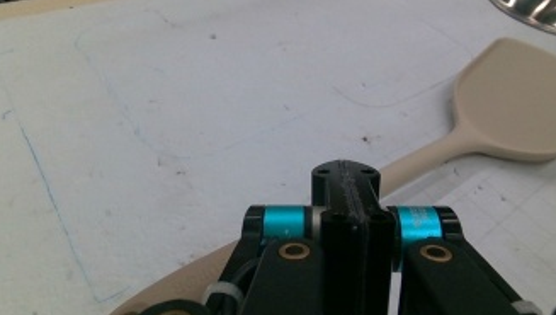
Guess how far the spot at (276, 293) is from the lens.
About 2.2in from the camera.
Is the spot at (322, 120) nearer to the camera than the spot at (121, 309), or the other way round?
The spot at (121, 309) is closest.
Can you see whether the spot at (339, 34) or the spot at (308, 101) is farther from the camera?
The spot at (339, 34).
So how far away from us is the spot at (194, 9) in this picture?
Depth: 13.1in.
More than 5in between the camera and the spot at (408, 196)?
yes
how far apart the spot at (121, 309) and the spot at (408, 196)
It's about 6.0in.
What's the distance between the spot at (308, 101) and the spot at (194, 9)?
roughly 5.9in
